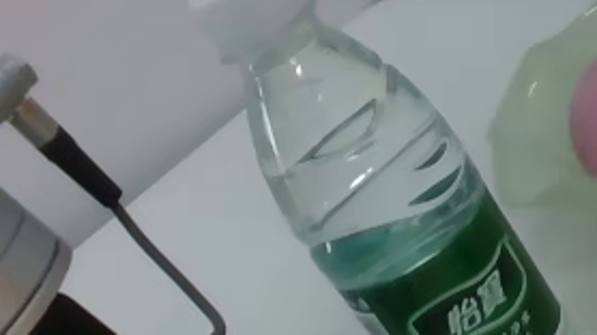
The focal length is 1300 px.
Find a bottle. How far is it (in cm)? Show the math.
Location: (376, 183)
Edges: (310, 250), (465, 154)
Size in the image = √((465 − 310)² + (250 − 154)²) = 182 px
True size ≈ 5.7 cm
Depth = focal length × true size / size in the image = 1300 × 5.7 / 182 = 40.7 cm
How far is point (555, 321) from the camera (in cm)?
43.1
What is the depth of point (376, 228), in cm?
39.2
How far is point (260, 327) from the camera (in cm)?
62.2
